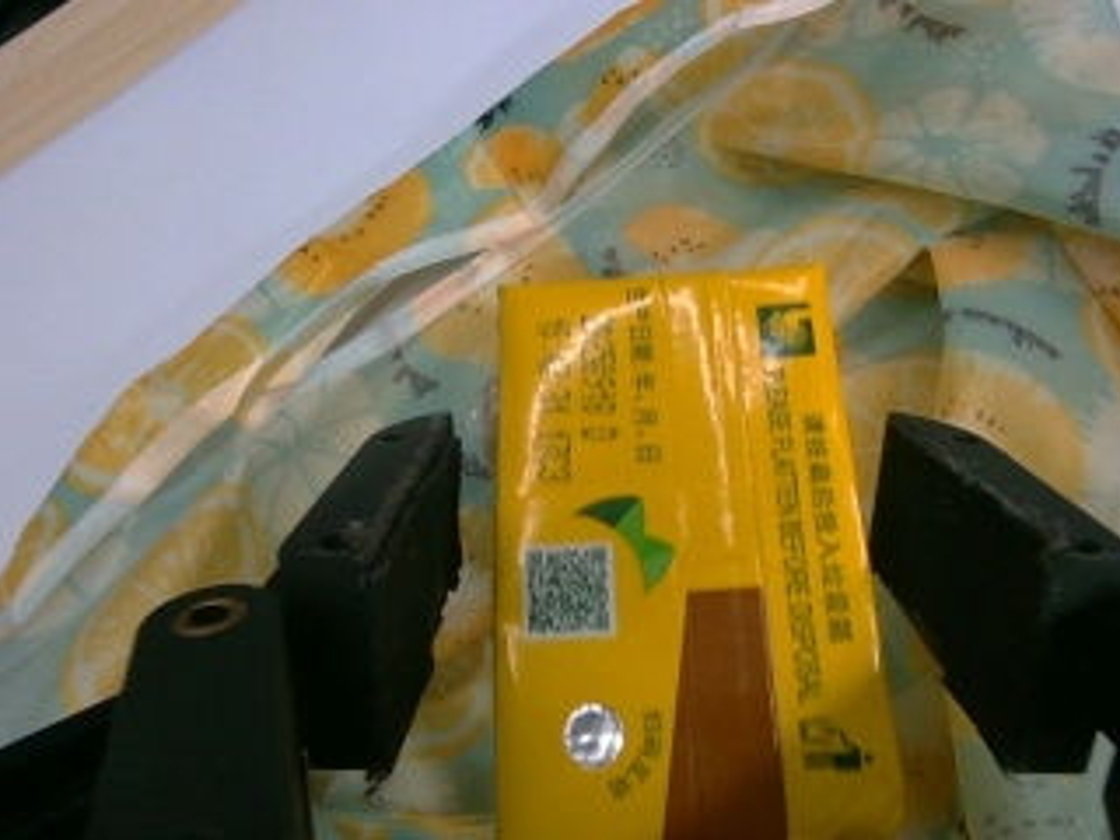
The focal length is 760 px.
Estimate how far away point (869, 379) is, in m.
0.186
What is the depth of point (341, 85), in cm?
25.3
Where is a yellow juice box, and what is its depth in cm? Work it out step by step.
Pixel: (691, 726)
Edge pixels: (498, 553), (862, 553)
Apparent span = 862 − 498 = 364 px
True span ≈ 3.9 cm
Distance from the camera = focal length × true span / apparent span = 760 × 3.9 / 364 = 8.1 cm
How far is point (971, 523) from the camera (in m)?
0.082
